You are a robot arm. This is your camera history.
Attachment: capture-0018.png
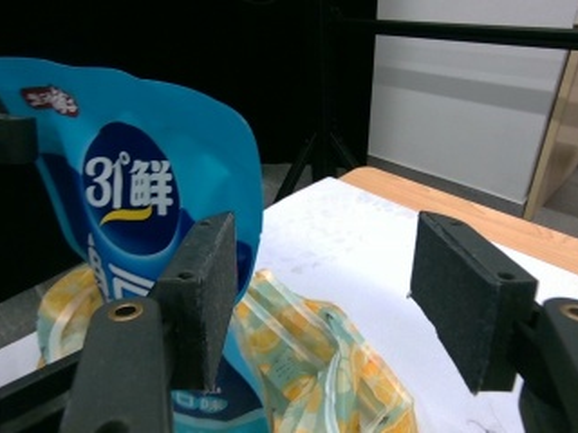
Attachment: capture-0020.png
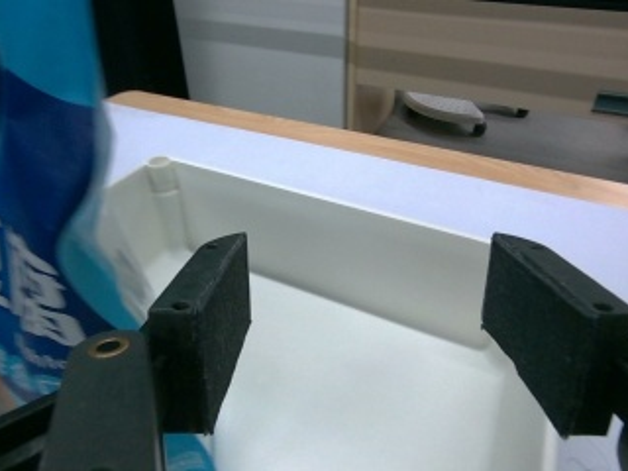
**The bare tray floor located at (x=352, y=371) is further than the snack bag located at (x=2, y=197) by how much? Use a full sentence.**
Subtracting the depth of the snack bag located at (x=2, y=197) from that of the bare tray floor located at (x=352, y=371) gives 13 centimeters.

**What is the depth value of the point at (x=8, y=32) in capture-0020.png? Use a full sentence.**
From the lens, the point at (x=8, y=32) in capture-0020.png is about 11 centimeters away.

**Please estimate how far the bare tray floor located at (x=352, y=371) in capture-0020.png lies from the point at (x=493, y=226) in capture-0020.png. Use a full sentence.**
Measured in 3D, the distance from the bare tray floor located at (x=352, y=371) in capture-0020.png to the point at (x=493, y=226) in capture-0020.png is 20 centimeters.

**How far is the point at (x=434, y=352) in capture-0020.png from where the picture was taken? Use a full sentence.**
The range from the camera to the point at (x=434, y=352) in capture-0020.png is 28 centimeters.

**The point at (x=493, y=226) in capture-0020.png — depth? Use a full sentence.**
Relative to the camera, the point at (x=493, y=226) in capture-0020.png sits at a depth of 38 centimeters.

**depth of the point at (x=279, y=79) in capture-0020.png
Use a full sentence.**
In camera coordinates, the point at (x=279, y=79) in capture-0020.png has a depth of 163 centimeters.

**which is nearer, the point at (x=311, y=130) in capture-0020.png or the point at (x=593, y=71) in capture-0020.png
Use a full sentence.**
Measured from the camera, the closer of the point at (x=311, y=130) in capture-0020.png and the point at (x=593, y=71) in capture-0020.png is the point at (x=311, y=130) in capture-0020.png.

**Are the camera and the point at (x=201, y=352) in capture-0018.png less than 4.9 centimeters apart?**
no

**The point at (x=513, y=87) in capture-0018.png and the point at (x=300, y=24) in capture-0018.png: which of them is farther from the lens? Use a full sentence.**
Of the point at (x=513, y=87) in capture-0018.png and the point at (x=300, y=24) in capture-0018.png, the one sitting further away is the point at (x=300, y=24) in capture-0018.png.

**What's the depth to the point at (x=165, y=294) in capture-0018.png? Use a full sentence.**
Looking through the camera, the point at (x=165, y=294) in capture-0018.png is about 7 centimeters away.

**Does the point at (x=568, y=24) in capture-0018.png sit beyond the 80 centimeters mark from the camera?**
yes

